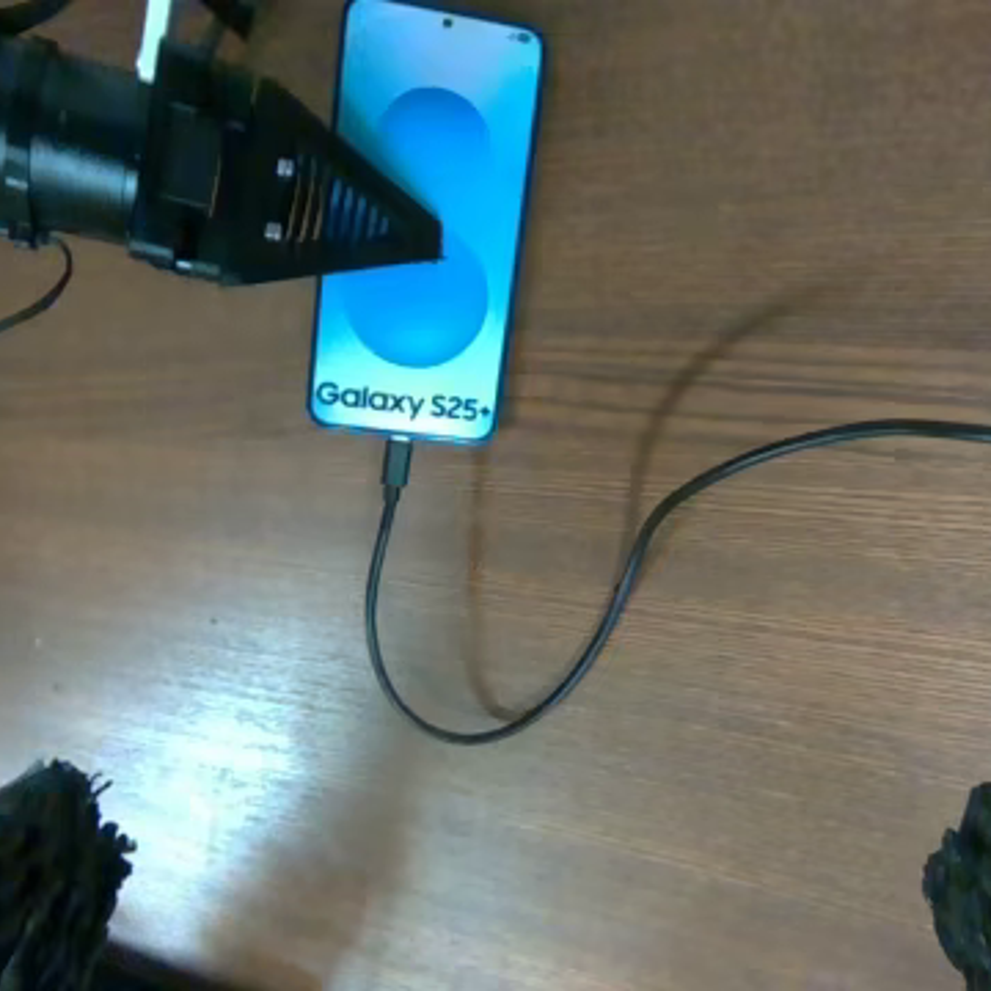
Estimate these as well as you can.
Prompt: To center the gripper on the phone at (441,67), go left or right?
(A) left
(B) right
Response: A

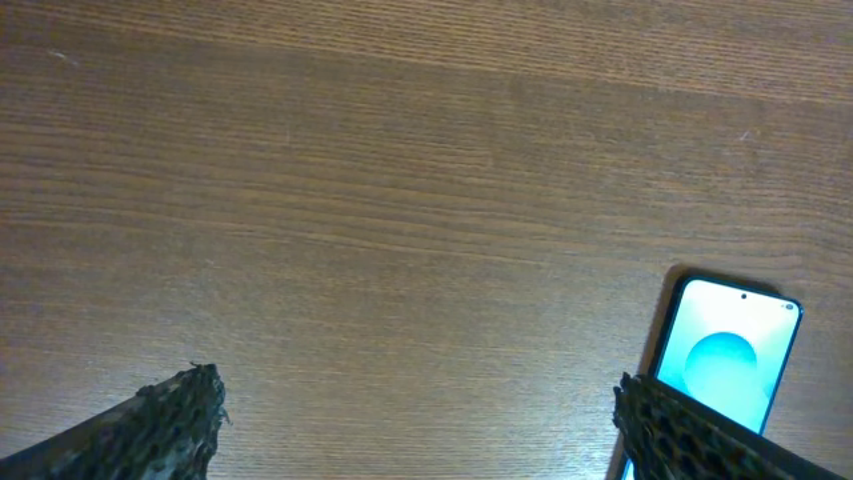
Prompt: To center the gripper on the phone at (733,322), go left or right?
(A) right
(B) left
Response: A

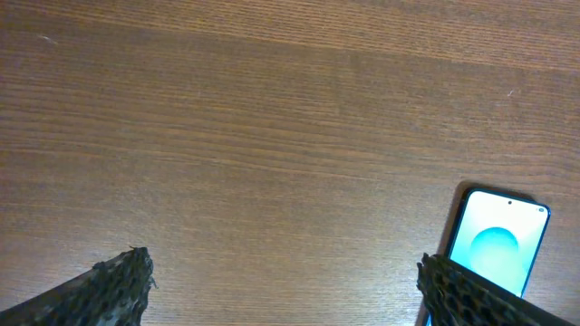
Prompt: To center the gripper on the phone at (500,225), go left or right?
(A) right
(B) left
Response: A

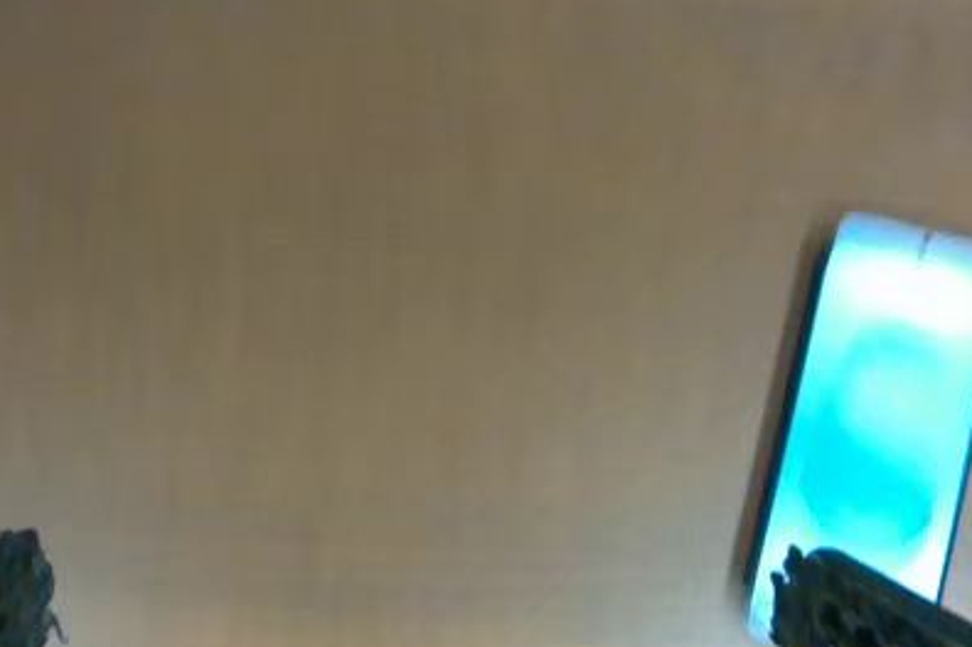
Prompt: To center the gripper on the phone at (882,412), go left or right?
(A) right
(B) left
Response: A

